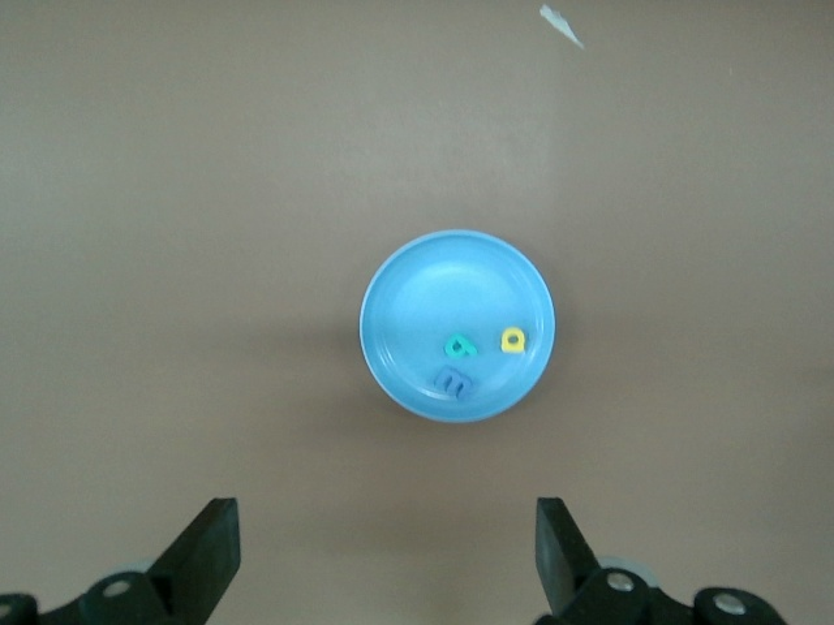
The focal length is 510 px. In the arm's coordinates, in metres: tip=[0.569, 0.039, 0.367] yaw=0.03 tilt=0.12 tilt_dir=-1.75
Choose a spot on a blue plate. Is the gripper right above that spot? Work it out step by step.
Blue plate: at (459, 315)
Going straight down, the gripper lands at: (419, 306)
Error right in the image ≈ 0.042 m
Error up in the image ≈ -0.011 m
Image right, in the arm's axes = (cos(yaw), sin(yaw)) = (cos(0.03), sin(0.03)) = (1.000, 0.030)
Image up, in the arm's axes = (-sin(yaw), cos(yaw)) = (-0.030, 1.000)
Move = error right · image right + error up · image up = 0.042 · (1.000, 0.030) + (-0.011) · (-0.030, 1.000) = (0.042, -0.010) m
Target = tip + move = (0.569, 0.039) + (0.042, -0.010) = (0.611, 0.029) m
Distance to move = √(0.042² + (-0.010)²) = 0.043 m
Lined up (within 0.02 m)? 0.043 ≥ 0.02, so no
